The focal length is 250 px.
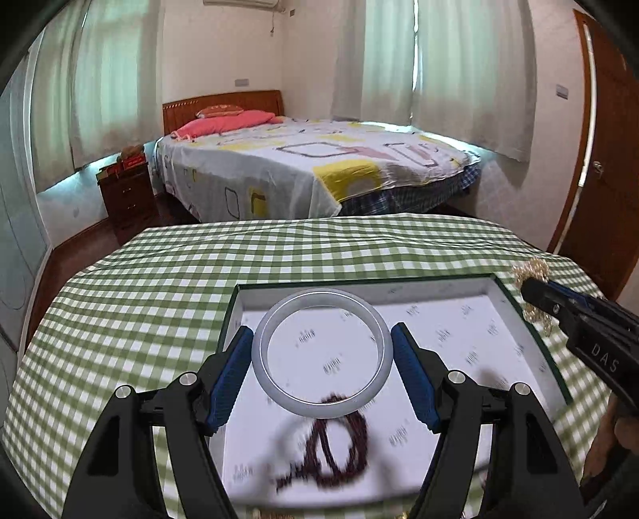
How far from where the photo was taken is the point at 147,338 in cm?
22.7

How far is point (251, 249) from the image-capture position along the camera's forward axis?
37.7 centimetres

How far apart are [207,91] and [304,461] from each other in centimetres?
276.8

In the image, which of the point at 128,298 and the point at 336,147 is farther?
the point at 336,147

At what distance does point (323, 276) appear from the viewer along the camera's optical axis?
32.8 cm

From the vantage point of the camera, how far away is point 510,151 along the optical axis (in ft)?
3.549

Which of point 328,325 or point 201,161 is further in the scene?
point 201,161

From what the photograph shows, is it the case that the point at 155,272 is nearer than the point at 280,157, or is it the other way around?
the point at 155,272

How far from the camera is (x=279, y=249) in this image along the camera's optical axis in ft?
1.249

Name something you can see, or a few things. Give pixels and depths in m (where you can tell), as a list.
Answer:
- tray (516, 317): 0.229 m
- dark bead bracelet (340, 443)
- white bangle (322, 403)
- bench (160, 288): 0.298 m

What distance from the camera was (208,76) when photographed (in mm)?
1701

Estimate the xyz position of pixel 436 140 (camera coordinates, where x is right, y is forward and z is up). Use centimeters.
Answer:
(75.7, 134.0, 83.8)

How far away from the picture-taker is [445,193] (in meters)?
1.090

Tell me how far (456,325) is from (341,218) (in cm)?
31.8

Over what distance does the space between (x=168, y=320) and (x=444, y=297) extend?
1.144 feet

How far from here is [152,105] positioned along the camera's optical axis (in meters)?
1.389

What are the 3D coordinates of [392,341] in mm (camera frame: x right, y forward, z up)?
(34, 112, -36)

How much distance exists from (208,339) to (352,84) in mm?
2169
